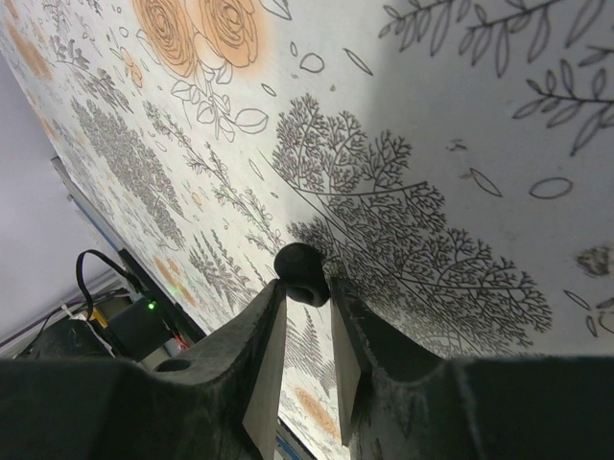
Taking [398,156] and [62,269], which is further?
[62,269]

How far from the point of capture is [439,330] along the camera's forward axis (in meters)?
0.12

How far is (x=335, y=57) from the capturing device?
93 mm

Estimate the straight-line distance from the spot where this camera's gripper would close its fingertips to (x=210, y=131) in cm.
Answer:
7.1

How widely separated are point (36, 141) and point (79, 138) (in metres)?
0.30

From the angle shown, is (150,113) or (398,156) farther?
(150,113)

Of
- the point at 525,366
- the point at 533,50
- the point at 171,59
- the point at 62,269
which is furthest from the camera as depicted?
the point at 62,269

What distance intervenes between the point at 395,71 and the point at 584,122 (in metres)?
0.04

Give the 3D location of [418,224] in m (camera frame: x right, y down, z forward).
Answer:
(0.028, -0.001, 0.103)

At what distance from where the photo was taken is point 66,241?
0.73m

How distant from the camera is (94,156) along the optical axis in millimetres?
360

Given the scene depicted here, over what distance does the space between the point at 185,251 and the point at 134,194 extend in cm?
6.7

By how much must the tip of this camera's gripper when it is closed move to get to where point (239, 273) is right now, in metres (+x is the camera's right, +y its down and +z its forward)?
(-0.039, 0.004, 0.084)

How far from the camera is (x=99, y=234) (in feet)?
2.06

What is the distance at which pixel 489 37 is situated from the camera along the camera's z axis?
0.218 ft

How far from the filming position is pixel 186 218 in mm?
251

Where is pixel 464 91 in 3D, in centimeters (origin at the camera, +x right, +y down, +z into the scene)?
(2.9, -2.5, 7.5)

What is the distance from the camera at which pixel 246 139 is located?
0.472ft

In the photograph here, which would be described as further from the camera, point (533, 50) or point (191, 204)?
point (191, 204)

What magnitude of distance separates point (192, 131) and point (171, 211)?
4.16 inches

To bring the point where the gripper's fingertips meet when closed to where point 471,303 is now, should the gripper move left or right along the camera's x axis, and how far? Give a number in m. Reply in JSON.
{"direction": "right", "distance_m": 0.041}

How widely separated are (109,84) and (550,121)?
0.22 m

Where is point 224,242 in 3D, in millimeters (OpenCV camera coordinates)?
(-44, 7, 223)

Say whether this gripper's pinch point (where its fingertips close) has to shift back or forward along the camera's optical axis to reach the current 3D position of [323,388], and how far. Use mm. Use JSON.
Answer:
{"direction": "forward", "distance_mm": 84}

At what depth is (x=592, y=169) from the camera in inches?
2.58

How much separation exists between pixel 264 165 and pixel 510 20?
9.4 cm

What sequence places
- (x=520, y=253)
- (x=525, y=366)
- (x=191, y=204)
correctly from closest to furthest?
(x=525, y=366)
(x=520, y=253)
(x=191, y=204)
